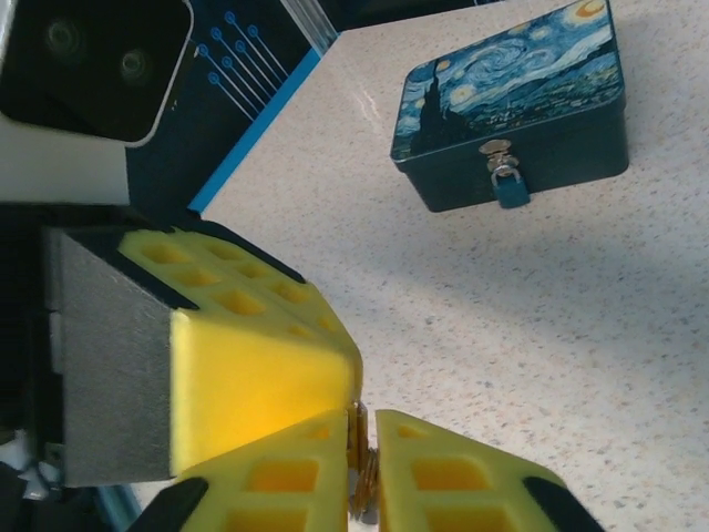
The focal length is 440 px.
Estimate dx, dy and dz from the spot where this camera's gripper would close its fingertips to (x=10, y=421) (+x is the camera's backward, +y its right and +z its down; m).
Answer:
(-0.015, -0.088, 0.003)

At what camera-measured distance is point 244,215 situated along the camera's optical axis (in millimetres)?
599

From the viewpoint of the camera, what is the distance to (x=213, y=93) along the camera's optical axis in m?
0.72

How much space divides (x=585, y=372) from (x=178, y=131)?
67.5cm

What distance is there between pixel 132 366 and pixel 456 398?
0.851ft

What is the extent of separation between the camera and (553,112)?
0.976 feet

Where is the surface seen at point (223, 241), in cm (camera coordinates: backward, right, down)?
(-12.4, -3.8, -0.8)

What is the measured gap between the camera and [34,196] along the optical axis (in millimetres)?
105

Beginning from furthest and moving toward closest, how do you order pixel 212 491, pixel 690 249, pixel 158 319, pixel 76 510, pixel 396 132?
pixel 76 510, pixel 396 132, pixel 690 249, pixel 158 319, pixel 212 491

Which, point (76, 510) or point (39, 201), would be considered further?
point (76, 510)

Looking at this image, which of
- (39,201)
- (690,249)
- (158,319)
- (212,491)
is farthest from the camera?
(690,249)

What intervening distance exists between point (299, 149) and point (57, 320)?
552mm

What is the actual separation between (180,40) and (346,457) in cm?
11.4

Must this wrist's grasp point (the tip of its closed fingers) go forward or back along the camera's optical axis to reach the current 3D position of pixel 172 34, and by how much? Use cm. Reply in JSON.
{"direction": "forward", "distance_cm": 2.2}

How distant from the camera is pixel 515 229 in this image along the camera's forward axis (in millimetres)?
354

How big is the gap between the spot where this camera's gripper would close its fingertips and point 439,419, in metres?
0.23

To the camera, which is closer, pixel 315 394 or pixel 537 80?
pixel 315 394

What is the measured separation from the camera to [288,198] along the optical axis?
56.2cm

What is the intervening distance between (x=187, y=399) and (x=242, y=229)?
1.709ft

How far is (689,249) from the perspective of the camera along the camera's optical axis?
0.28 meters

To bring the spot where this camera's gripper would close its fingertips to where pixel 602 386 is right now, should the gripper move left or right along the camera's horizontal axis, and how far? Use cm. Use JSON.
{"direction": "right", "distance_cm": 14.8}

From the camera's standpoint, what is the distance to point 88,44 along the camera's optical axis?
100 mm

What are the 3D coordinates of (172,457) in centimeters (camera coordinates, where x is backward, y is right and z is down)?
(-8.4, -3.6, 3.6)

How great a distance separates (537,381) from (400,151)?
0.685 ft

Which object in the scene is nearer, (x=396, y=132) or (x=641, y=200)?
(x=641, y=200)

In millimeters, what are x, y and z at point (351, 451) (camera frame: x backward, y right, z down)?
(-81, -1, 34)

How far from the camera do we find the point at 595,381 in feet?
0.87
